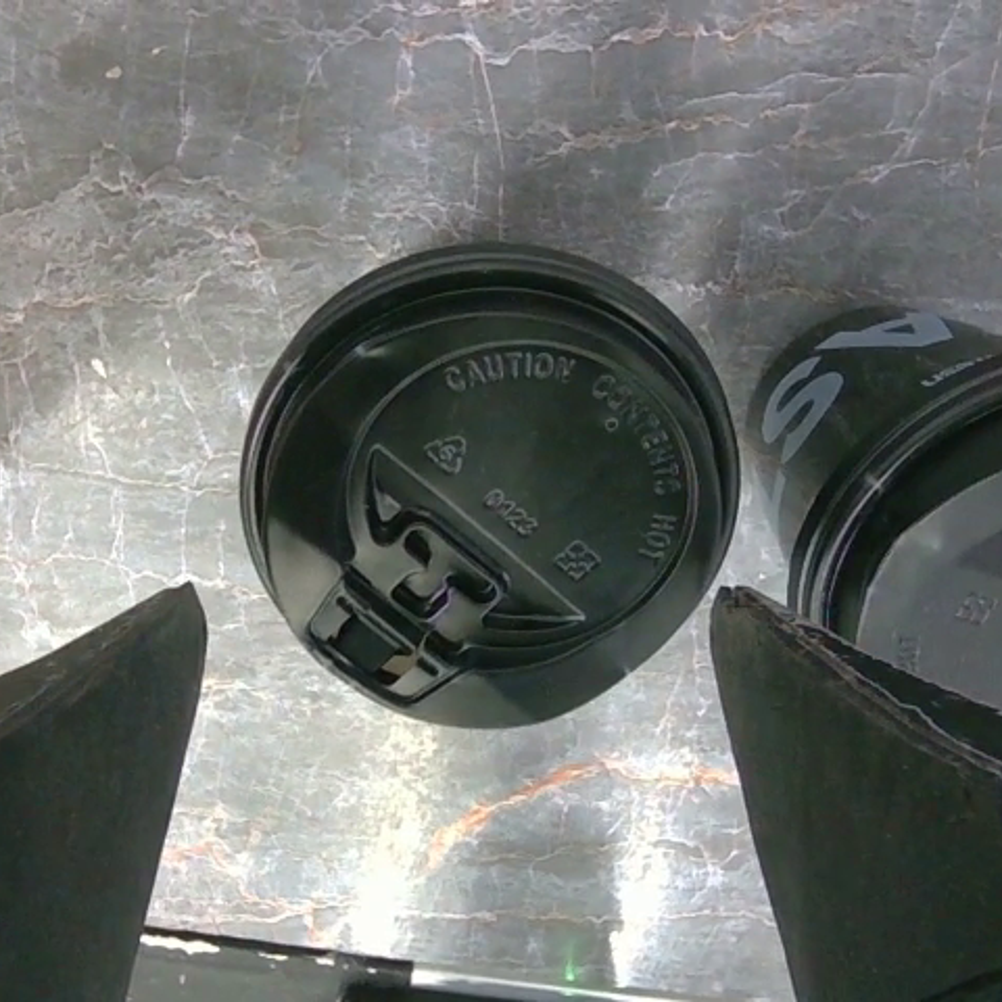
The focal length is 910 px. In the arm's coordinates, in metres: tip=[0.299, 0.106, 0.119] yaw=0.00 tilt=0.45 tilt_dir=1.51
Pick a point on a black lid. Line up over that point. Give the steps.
Black lid: at (491, 479)
Where the gripper would land: (454, 575)
Offset right in the picture ≈ 0.006 m
Offset up in the picture ≈ 0.018 m
Picture right, in the arm's axes = (cos(yaw), sin(yaw)) = (cos(0.00), sin(0.00)) = (1.000, 0.000)
Picture up, in the arm's axes = (-sin(yaw), cos(yaw)) = (0.000, 1.000)
Move = offset right × picture right + offset up × picture up = 0.006 × (1.000, 0.000) + 0.018 × (0.000, 1.000) = (0.006, 0.018) m
Goal = tip + move = (0.299, 0.106) + (0.006, 0.018) = (0.305, 0.124) m
Length of the move = √(0.006² + 0.018²) = 0.019 m
Lined up already (within 0.02 m)? 0.019 < 0.02, so yes
